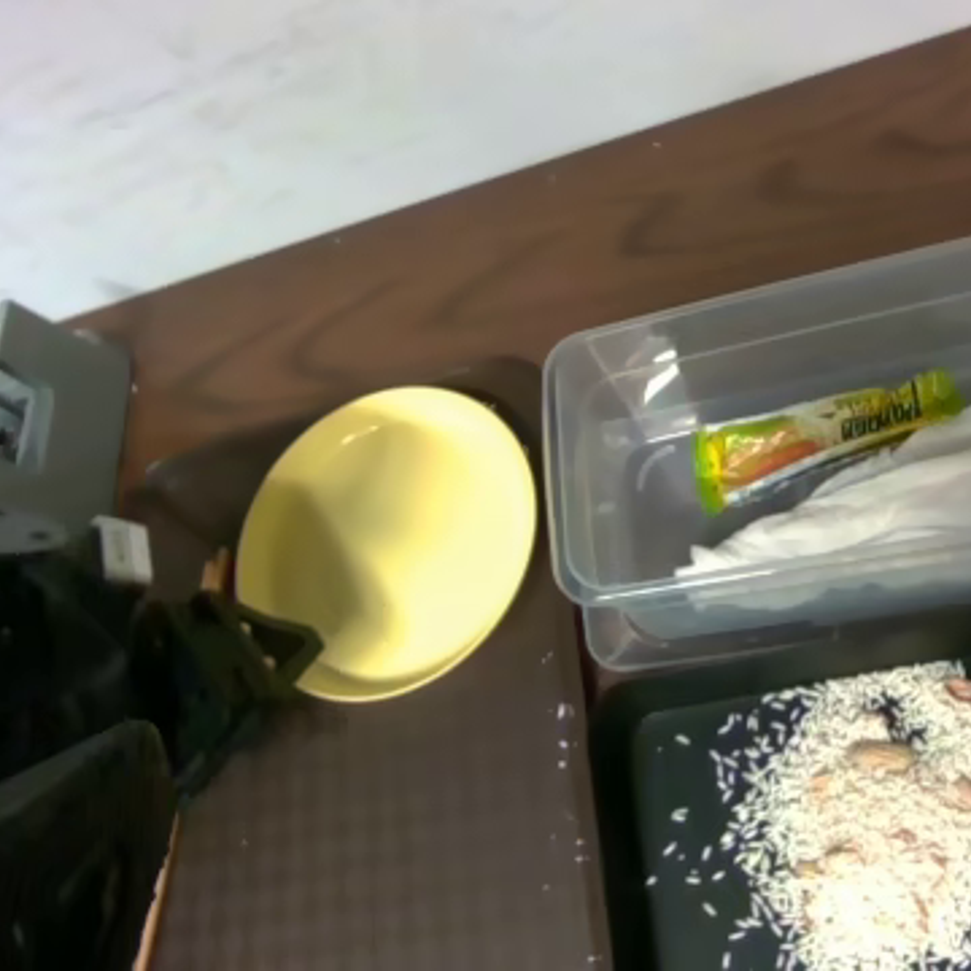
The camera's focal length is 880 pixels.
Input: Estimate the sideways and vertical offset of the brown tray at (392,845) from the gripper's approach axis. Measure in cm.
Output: It's 10.0 centimetres left and 27.4 centimetres down.
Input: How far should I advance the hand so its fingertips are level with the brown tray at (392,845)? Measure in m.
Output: Around 0.247 metres forward.
